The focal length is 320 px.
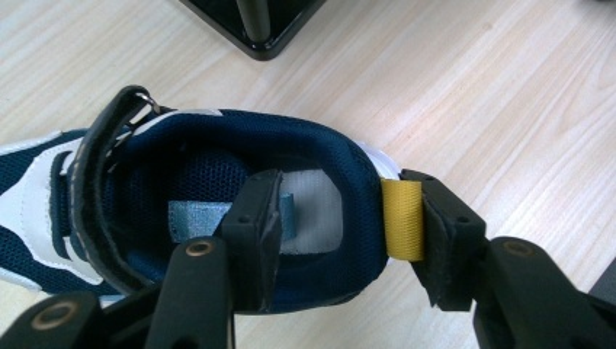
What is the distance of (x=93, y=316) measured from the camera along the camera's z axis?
5.3cm

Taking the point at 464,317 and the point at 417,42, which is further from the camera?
the point at 417,42

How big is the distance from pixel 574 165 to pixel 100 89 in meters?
0.301

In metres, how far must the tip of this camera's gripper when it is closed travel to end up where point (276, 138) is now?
0.029

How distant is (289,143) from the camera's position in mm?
114

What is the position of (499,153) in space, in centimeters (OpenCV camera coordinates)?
(12.1, -1.4, 19.9)

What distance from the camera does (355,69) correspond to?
203 millimetres

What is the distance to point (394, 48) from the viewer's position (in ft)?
0.674

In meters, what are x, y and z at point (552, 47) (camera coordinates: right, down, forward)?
(0.163, -0.085, 0.208)

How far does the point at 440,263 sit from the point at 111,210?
0.120m

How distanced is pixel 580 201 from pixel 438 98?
0.109 meters

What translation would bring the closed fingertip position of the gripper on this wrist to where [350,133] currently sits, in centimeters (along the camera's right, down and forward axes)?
(1.7, -3.4, 8.4)

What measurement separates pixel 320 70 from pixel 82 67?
0.149 meters

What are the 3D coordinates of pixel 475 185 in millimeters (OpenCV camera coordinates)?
(104, 7, 195)

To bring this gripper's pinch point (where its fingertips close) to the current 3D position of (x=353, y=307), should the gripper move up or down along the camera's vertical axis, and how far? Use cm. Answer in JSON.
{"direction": "down", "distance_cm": 7.1}

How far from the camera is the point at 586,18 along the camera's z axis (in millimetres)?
212

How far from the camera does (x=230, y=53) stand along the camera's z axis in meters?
0.201

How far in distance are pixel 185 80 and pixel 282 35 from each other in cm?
6.7

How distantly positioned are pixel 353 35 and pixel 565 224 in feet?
0.584

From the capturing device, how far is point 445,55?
20.6cm

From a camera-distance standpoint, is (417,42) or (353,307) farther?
(417,42)

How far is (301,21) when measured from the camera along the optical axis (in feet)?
0.647

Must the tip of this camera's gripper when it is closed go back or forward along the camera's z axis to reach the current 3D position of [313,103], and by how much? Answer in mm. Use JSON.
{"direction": "forward", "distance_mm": 86}

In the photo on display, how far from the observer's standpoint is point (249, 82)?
0.199 metres
